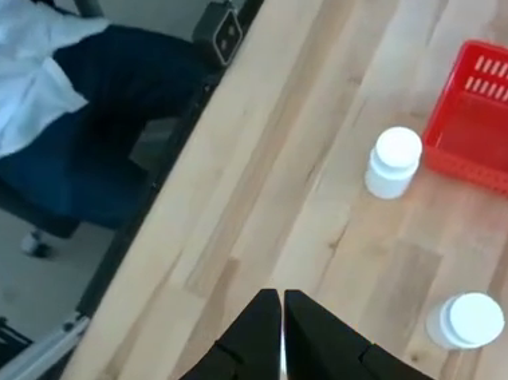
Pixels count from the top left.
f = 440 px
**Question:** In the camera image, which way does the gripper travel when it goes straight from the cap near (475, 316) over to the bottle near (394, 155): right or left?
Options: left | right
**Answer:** left

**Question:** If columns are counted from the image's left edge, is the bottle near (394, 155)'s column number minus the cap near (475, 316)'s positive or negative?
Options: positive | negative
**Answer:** negative

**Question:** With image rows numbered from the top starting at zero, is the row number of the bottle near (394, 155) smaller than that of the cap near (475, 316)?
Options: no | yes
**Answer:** yes

